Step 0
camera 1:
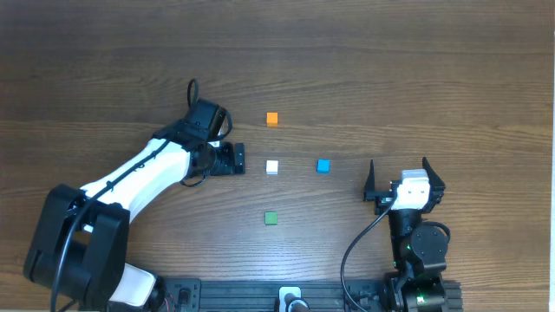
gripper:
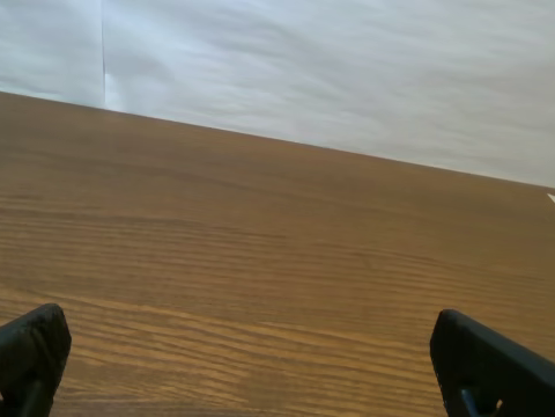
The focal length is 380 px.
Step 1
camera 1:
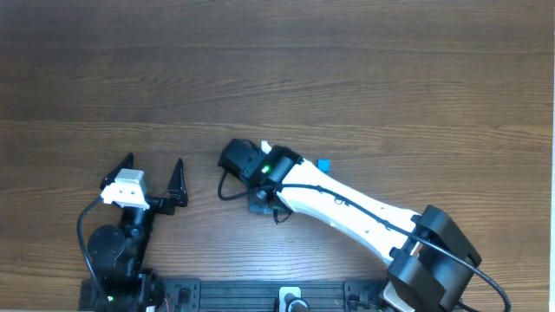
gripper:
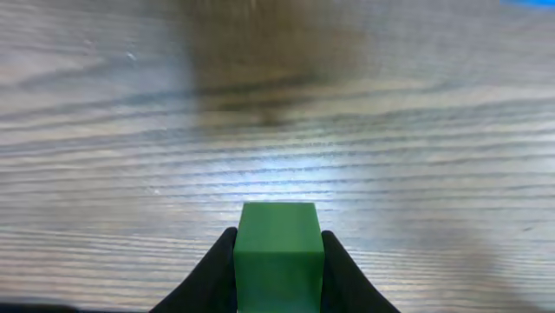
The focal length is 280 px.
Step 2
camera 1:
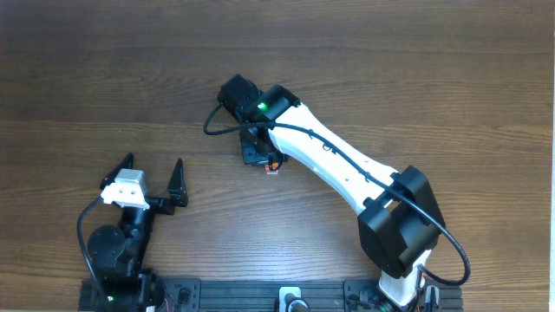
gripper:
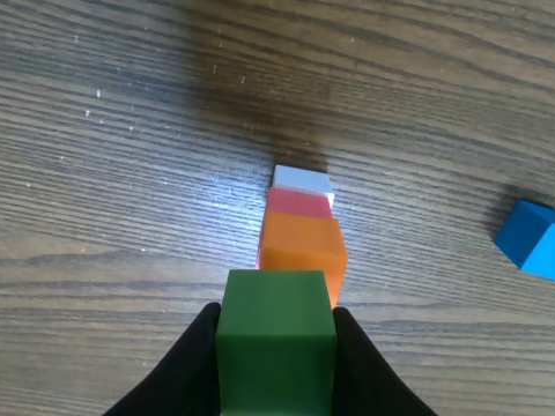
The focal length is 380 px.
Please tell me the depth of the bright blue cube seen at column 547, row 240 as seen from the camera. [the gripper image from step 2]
about 16.7 cm
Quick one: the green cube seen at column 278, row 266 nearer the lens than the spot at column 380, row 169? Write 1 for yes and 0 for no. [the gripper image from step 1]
1
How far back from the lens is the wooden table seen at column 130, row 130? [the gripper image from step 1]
about 16.5 cm
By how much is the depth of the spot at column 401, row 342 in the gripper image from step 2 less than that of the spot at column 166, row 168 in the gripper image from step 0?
25.3 cm
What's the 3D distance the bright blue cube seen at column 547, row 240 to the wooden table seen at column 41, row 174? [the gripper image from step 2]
about 23.9 cm
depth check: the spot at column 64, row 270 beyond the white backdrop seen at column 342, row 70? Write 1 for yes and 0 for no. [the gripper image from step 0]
0
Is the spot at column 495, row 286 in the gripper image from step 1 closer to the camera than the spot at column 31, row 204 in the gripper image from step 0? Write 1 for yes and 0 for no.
1
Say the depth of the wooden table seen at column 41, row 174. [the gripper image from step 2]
about 18.4 cm
